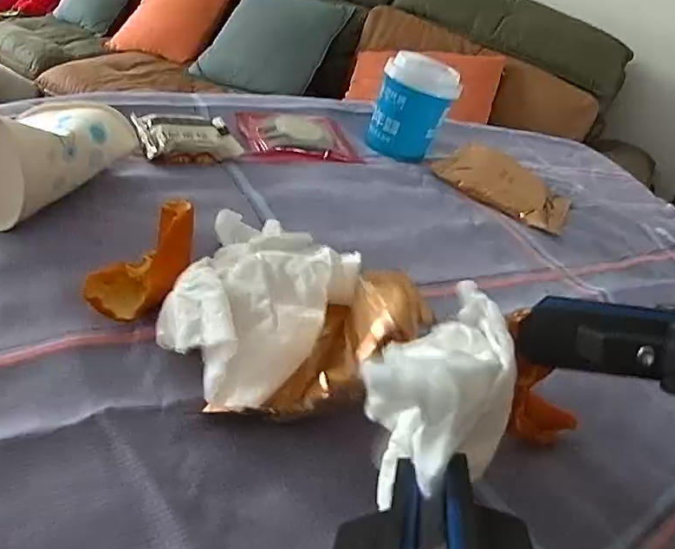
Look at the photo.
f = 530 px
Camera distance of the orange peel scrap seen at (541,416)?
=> About 0.187 m.
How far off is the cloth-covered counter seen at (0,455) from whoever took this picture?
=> About 0.129 m.
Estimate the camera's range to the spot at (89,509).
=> About 0.126 m.
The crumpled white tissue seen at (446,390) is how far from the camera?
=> About 0.109 m.
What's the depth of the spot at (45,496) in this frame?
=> About 0.124 m.
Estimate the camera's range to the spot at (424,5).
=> About 1.377 m.
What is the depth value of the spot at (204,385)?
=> About 0.161 m.
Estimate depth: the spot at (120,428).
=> About 0.151 m.
